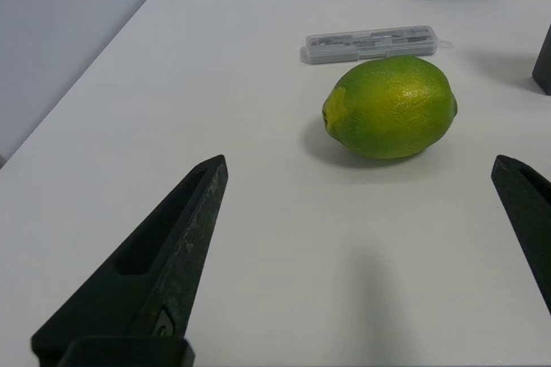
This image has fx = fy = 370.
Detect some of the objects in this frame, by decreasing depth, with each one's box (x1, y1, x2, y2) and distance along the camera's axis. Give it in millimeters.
- clear plastic case: [306, 26, 438, 64], 348 mm
- green lime: [323, 56, 457, 159], 210 mm

